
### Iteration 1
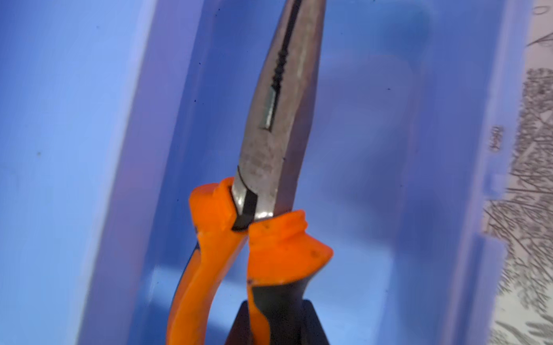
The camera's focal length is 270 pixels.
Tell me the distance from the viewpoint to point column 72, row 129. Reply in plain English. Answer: I'd say 3.5 inches.

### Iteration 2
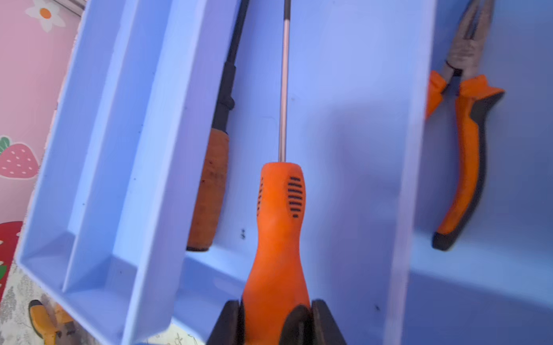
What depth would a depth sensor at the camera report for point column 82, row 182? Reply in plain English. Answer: Approximately 6.9 inches.

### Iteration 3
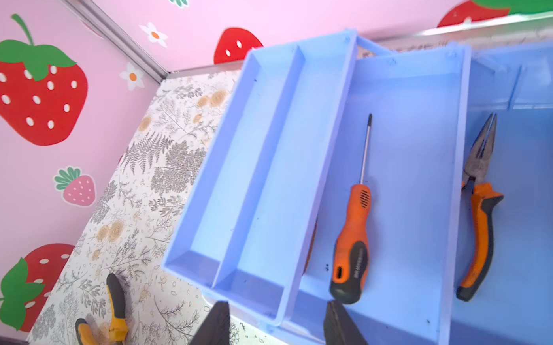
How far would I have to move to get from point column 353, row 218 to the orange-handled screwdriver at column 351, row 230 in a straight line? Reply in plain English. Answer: About 0.4 inches apart.

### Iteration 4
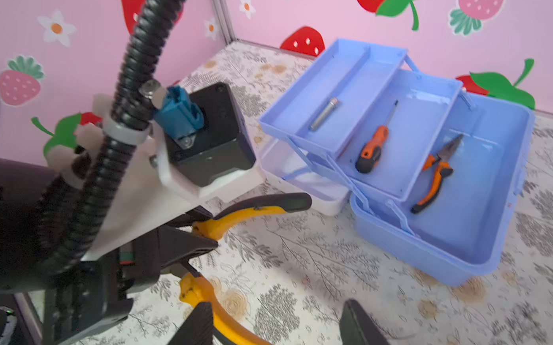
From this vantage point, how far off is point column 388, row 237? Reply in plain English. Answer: The depth is 12.9 inches.
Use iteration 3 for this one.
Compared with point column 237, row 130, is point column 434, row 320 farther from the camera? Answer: no

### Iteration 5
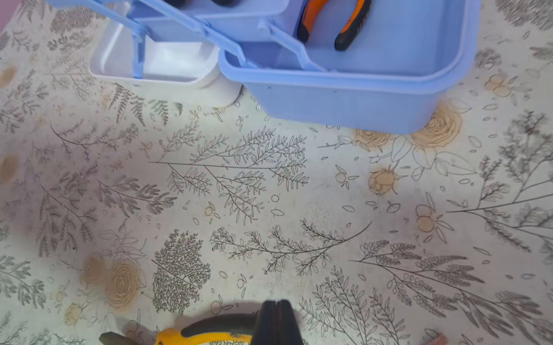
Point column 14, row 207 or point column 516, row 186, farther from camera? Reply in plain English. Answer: Point column 14, row 207 is farther.
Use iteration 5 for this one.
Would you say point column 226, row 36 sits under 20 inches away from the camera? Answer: yes

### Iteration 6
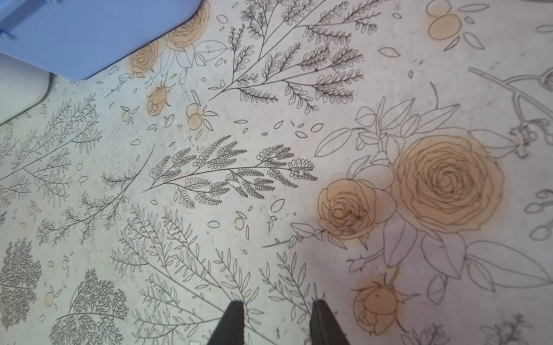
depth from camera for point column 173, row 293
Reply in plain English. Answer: Approximately 6.1 inches.
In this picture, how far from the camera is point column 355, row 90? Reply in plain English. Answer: 5.1 inches or so.
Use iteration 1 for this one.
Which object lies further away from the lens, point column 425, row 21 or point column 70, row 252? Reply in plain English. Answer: Point column 425, row 21 is deeper.
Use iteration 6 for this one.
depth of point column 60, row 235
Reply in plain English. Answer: It's roughly 8.0 inches from the lens.
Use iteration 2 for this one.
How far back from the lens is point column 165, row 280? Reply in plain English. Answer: Maybe 4.4 inches.
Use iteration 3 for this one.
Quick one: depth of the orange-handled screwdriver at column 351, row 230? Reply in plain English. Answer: Depth: 7.9 inches.
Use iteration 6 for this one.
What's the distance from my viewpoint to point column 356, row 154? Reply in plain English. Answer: Looks like 4.9 inches.
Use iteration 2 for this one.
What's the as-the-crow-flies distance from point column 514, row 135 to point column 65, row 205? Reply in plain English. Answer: My estimate is 11.0 inches.
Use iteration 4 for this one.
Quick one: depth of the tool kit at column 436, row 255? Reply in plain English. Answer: It's about 11.1 inches away.
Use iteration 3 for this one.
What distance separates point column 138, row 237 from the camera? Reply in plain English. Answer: 18.3 inches.
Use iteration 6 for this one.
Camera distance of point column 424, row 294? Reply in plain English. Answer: It's 4.2 inches away.
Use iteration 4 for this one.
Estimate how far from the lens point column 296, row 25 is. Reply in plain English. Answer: Close to 27.2 inches.
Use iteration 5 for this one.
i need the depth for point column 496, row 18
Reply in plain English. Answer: About 8.1 inches.
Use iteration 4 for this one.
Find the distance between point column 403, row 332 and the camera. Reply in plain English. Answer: 12.0 inches from the camera.
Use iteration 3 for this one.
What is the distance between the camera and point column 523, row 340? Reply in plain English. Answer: It's 7.9 inches away.
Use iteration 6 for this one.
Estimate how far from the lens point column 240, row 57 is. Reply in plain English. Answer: 6.3 inches, roughly.
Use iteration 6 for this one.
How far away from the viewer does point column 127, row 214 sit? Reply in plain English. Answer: Looks like 7.0 inches.
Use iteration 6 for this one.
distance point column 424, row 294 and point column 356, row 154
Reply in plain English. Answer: Close to 2.4 inches.
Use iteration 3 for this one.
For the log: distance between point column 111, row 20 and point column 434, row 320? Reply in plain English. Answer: Just about 29.6 inches.
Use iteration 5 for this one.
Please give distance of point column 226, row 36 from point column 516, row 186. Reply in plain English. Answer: Around 8.2 inches.
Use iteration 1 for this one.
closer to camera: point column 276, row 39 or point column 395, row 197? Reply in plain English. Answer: The closer one is point column 276, row 39.
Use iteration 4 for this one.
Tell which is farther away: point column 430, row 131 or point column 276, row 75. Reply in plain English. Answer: Point column 276, row 75, by depth.
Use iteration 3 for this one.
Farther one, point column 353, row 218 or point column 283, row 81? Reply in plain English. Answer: The more distant is point column 283, row 81.
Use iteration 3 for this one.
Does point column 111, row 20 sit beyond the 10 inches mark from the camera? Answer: yes
